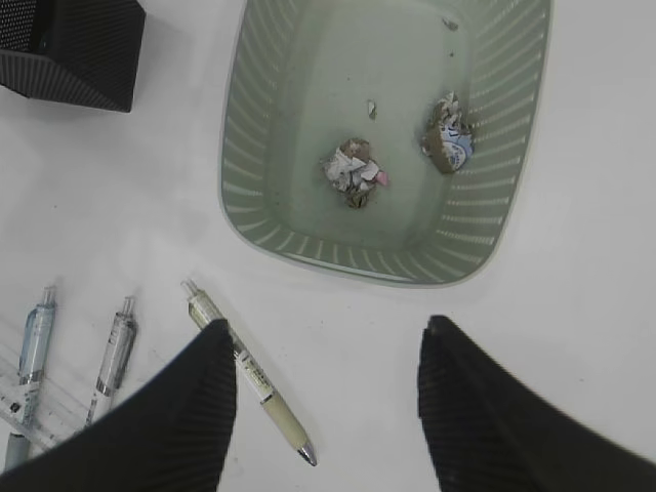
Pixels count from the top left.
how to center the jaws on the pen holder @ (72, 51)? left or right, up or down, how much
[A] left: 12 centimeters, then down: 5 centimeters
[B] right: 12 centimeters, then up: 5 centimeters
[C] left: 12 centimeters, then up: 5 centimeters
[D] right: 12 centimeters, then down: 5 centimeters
[C] left: 12 centimeters, then up: 5 centimeters
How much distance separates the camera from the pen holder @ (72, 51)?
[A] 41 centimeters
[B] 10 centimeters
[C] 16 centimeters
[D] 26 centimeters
[D] 26 centimeters
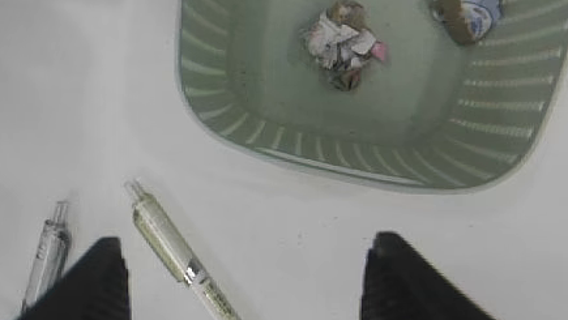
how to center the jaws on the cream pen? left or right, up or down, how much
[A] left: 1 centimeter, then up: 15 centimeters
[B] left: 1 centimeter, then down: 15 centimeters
[B] left: 1 centimeter, then down: 15 centimeters
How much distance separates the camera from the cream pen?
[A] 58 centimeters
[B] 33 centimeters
[B] 33 centimeters
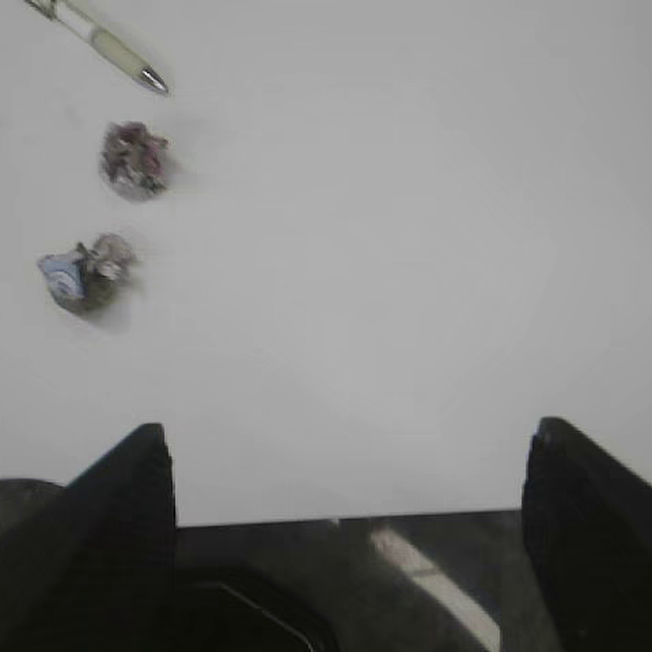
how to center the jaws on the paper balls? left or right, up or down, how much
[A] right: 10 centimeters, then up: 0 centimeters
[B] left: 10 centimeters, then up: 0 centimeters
[B] left: 10 centimeters, then up: 0 centimeters
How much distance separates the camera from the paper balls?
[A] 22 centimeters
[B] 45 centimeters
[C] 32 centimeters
[C] 32 centimeters
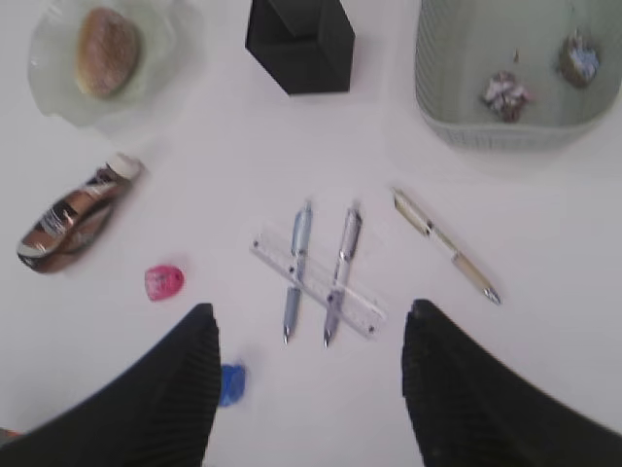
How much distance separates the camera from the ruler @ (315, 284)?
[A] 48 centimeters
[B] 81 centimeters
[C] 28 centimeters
[A] 48 centimeters
